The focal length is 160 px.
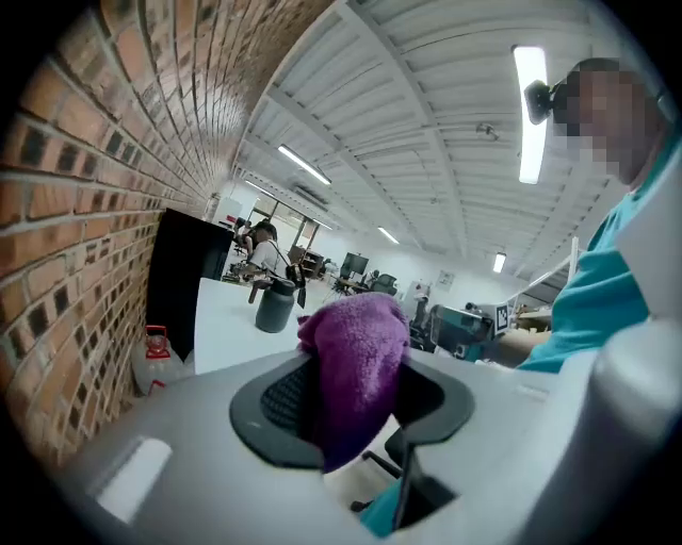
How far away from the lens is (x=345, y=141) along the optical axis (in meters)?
2.144

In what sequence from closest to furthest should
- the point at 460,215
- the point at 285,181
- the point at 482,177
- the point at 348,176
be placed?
the point at 482,177 → the point at 460,215 → the point at 348,176 → the point at 285,181

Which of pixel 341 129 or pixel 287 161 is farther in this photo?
pixel 287 161

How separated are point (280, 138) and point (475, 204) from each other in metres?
3.781

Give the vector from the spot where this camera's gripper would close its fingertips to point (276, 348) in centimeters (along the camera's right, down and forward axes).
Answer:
(-25.6, 23.7, 42.2)

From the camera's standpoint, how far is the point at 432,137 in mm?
1295

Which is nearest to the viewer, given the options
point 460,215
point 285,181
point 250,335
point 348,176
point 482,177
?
point 250,335

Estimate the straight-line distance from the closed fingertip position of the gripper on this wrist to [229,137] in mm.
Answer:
2154

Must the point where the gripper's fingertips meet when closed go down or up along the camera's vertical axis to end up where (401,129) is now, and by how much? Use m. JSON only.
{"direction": "up", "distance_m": 1.769}

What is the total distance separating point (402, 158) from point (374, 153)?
0.447m

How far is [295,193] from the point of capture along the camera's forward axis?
4.619 m

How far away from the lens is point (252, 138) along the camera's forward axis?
8.447 feet

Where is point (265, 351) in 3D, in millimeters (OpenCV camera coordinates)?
(-269, 284, 488)

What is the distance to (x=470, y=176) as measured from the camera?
169.9 centimetres

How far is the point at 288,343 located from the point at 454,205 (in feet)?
9.791

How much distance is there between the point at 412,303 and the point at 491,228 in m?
2.838

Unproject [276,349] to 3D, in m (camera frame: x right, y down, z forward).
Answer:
(-0.246, 0.292, 0.527)

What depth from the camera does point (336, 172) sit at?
3.227 meters

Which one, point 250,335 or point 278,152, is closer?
point 250,335

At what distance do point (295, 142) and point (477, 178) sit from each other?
3.105m

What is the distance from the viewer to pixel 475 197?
2.011 m

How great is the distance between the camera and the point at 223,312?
569mm

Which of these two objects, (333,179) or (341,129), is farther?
(333,179)

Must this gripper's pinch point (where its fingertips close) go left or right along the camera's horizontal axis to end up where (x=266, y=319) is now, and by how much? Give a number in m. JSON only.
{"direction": "left", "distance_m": 0.312}

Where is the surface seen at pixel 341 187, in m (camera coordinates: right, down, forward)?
(-0.073, -2.080, 3.848)

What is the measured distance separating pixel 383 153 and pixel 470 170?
1.279 meters

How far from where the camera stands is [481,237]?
3.007 meters
